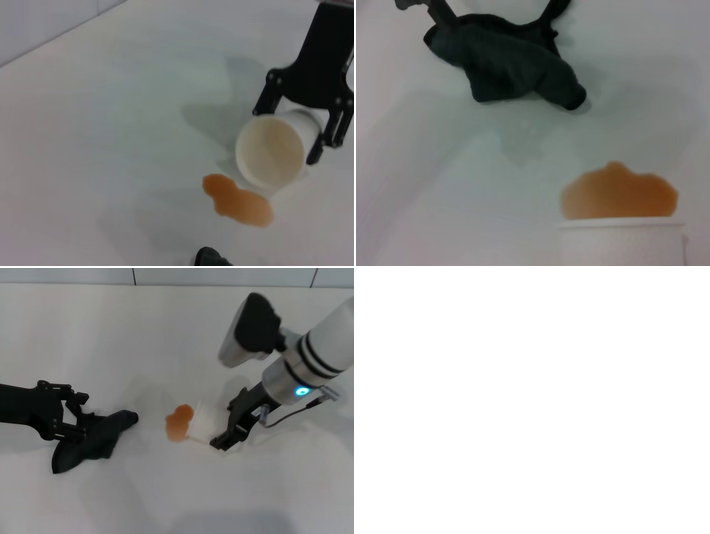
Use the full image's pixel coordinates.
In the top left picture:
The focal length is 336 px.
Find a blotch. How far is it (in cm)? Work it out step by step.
Pixel: (239, 201)
Opposite edges: (202, 183), (270, 222)
Span in pixels = √((270 - 202)² + (222 - 183)²) = 78 px
True span ≈ 7.4 cm
Distance = focal length · true span / span in pixels = 336 · 7.4 / 78 = 31.9 cm
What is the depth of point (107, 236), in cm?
29.1
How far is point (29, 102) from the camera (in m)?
0.415
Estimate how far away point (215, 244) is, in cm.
29.5
